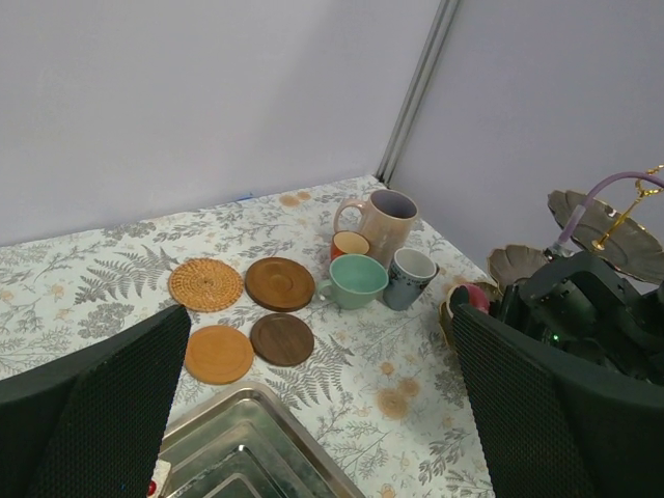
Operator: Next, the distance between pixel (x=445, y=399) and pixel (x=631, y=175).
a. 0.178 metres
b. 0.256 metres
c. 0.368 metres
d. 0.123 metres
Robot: c.
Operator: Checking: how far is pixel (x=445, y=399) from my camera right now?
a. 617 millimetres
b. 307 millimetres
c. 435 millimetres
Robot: a.
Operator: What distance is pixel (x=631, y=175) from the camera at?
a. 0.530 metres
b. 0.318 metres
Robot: a.
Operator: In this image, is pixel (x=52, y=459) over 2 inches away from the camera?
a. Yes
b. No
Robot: a.
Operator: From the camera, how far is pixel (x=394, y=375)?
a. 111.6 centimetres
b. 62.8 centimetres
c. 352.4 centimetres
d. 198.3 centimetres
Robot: b.
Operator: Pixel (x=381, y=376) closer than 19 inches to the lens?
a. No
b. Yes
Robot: a.
